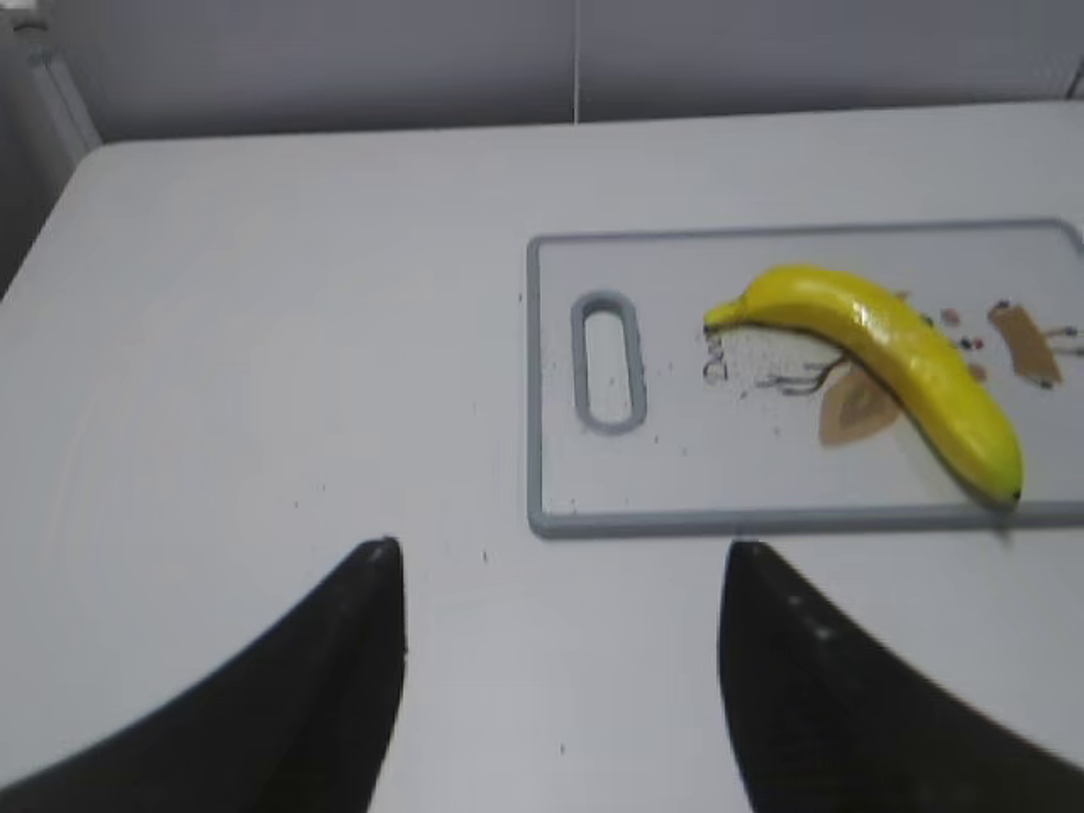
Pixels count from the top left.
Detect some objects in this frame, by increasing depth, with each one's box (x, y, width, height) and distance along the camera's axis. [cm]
1. yellow banana: [705, 264, 318, 242], 44.0 cm
2. gray cutting board: [527, 220, 557, 317], 45.7 cm

